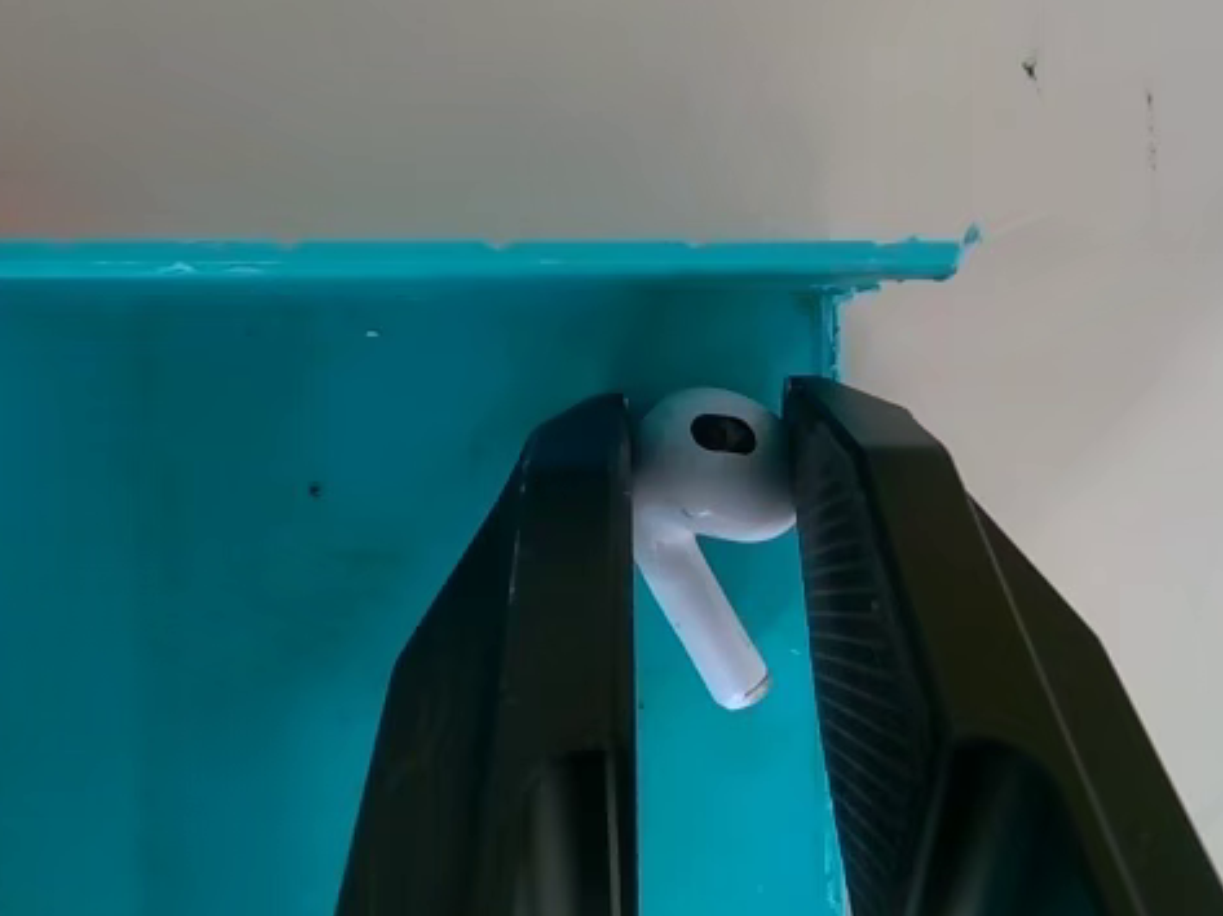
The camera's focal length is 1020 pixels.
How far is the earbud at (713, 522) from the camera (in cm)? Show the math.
Actual size: about 3.2 cm
Edge pixels: (713, 389), (713, 694)
Size in pixels = 694 - 389 = 305 px
Depth = focal length * actual size / size in pixels = 1020 * 3.2 / 305 = 10.7 cm
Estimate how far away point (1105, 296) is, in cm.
14.1
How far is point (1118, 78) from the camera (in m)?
0.141
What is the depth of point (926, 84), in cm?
13.1
